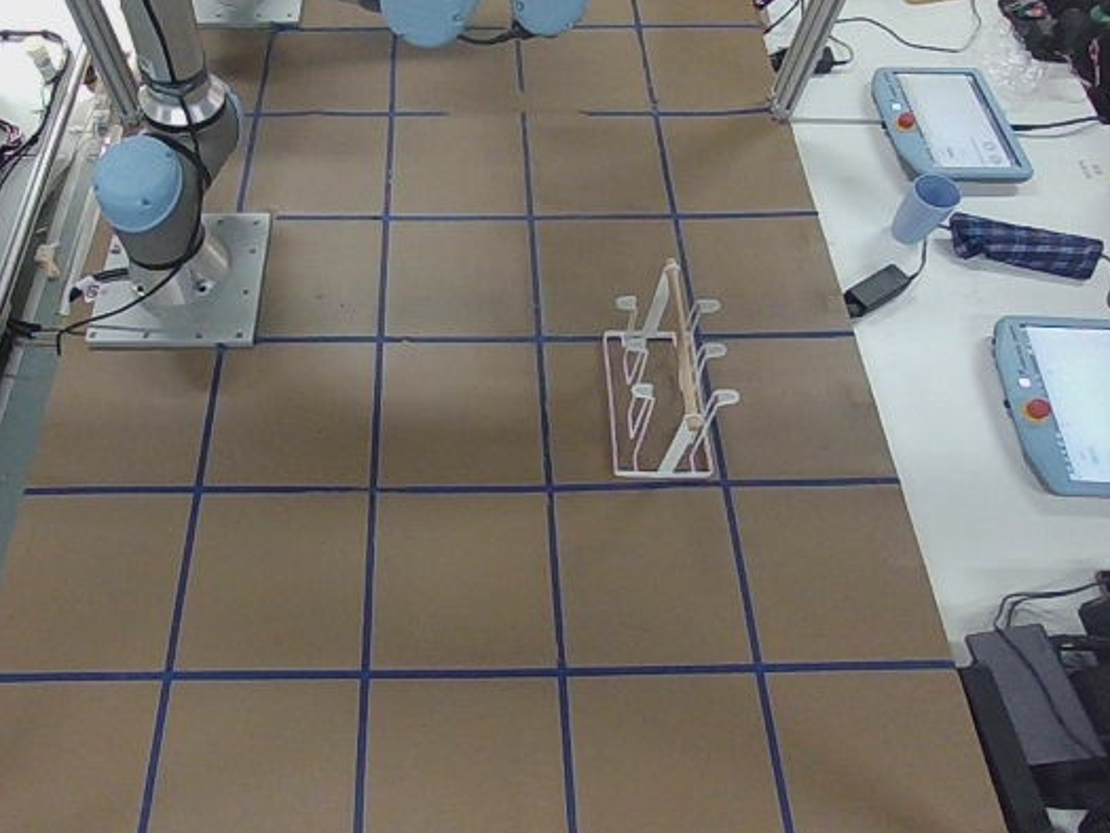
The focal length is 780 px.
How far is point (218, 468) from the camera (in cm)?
108.1
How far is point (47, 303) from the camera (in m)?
2.171
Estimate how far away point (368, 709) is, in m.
0.925
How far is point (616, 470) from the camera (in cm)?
107.2
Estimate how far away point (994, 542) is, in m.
1.094
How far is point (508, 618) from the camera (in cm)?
97.4
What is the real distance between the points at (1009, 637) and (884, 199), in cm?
78.6
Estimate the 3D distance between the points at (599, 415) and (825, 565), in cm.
34.7
